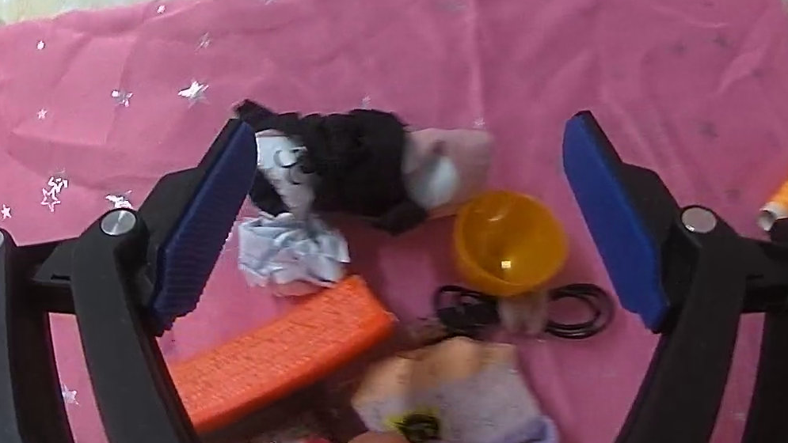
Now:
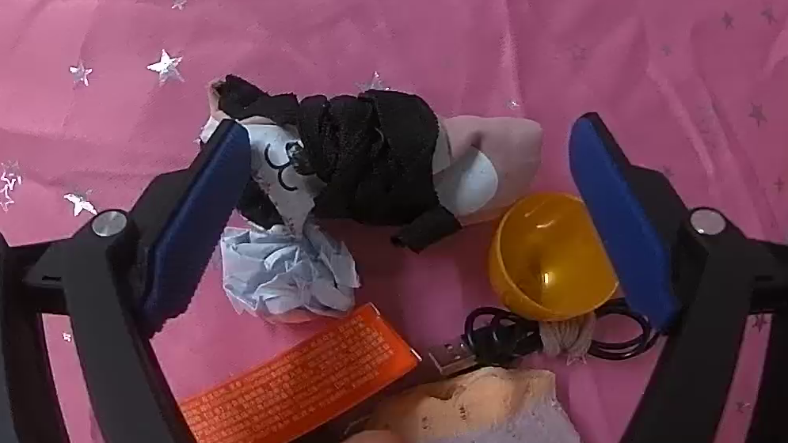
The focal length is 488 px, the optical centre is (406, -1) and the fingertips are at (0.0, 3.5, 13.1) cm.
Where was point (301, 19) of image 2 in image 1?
[304, 55]
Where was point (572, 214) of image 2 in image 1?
[519, 209]
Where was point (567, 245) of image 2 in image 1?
[527, 236]
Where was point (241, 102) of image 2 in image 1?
[256, 119]
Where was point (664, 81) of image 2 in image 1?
[615, 102]
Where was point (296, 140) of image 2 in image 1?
[300, 147]
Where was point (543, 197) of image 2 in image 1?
[496, 194]
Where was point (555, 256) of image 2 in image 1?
[515, 245]
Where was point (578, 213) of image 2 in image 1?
[529, 208]
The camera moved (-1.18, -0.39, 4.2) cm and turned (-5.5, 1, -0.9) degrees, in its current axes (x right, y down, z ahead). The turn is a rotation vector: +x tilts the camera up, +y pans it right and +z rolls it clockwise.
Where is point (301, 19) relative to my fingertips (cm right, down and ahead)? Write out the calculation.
In image 1: (304, 55)
Lens distortion: too large to triangulate
Estimated depth ≈ 18.2 cm
Right of the camera = (x - centre x) * depth / focal length = (301 - 406) * 18.2 / 488 = -3.9 cm
Down from the camera = (y - centre y) * depth / focal length = (19 - (-1)) * 18.2 / 488 = 0.7 cm
From the fingertips = (right, down, depth) - fingertips = (-3.9, 0.7, 18.2) - (0.0, 3.5, 13.1) = (-3.9, -2.8, 5.1) cm
Between the fingers? no
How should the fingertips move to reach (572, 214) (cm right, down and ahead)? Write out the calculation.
In image 1: (519, 209)
Lens distortion: too large to triangulate
Estimated depth ≈ 14.1 cm
Right of the camera ≈ 5.4 cm
Down from the camera ≈ 7.0 cm
From the fingertips = (right, down, depth) - fingertips = (5.4, 7.0, 14.1) - (0.0, 3.5, 13.1) = (5.4, 3.5, 1.0) cm
Between the fingers? no
